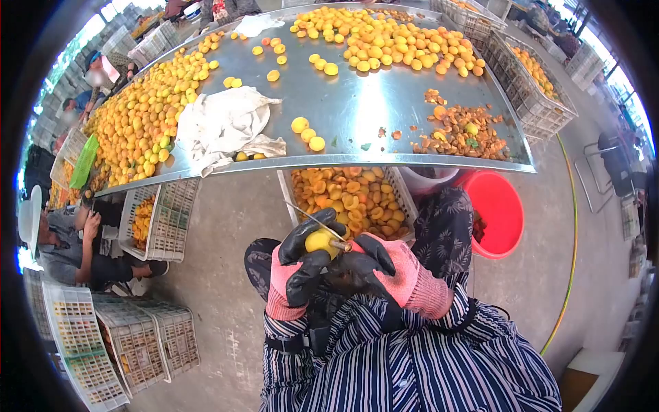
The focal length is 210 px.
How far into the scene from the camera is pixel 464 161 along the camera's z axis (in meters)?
0.442

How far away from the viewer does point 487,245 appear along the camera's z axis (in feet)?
2.464

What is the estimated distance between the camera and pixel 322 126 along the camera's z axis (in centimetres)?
54.8

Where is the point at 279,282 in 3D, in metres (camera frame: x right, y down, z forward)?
(-0.076, 0.089, 0.255)

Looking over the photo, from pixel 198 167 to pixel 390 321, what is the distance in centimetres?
56.5

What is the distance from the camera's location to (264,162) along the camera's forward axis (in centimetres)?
46.7

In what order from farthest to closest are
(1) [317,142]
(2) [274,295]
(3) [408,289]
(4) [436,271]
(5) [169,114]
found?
(5) [169,114] > (1) [317,142] > (4) [436,271] > (2) [274,295] > (3) [408,289]

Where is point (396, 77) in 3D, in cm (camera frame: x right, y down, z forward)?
(19.6, -45.9, 58.9)

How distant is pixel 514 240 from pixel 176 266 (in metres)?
1.599

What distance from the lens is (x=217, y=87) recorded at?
0.621 m

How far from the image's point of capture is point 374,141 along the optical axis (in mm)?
521

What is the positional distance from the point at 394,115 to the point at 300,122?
0.264 meters

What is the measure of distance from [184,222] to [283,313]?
3.189 feet

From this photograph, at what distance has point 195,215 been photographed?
3.092 feet

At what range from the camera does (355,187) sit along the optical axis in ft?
2.235

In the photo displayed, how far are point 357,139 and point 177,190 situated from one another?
90.9cm

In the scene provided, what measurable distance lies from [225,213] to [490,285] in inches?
52.91

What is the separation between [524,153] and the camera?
0.494 meters

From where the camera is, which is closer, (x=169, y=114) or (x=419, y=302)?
(x=419, y=302)

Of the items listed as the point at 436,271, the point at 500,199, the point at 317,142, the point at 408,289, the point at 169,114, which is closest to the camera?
the point at 408,289

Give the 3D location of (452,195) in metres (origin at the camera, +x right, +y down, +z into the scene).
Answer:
(0.256, -0.041, 0.427)

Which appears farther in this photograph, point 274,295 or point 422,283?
point 274,295

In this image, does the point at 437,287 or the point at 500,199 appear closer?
the point at 437,287
